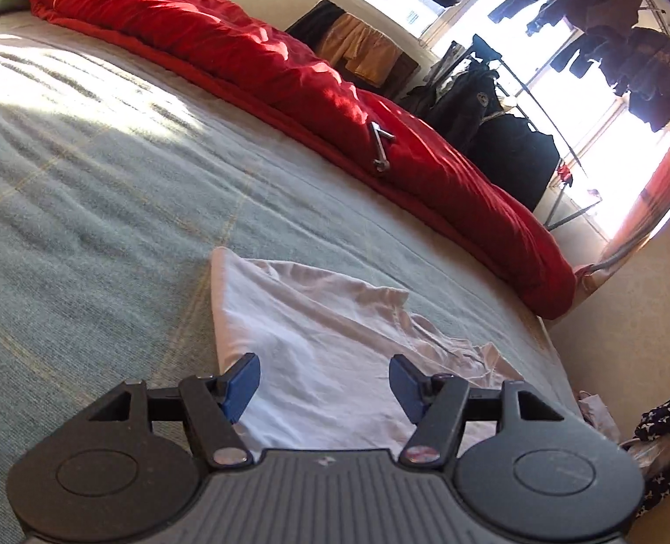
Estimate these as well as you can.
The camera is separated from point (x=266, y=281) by 225 mm.
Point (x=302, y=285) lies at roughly 261 mm from the camera.
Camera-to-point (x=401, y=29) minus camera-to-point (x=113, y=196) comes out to 1518 mm.
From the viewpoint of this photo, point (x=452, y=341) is 352 mm away.
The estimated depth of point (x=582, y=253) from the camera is 1756 mm.
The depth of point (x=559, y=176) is 2101 mm.
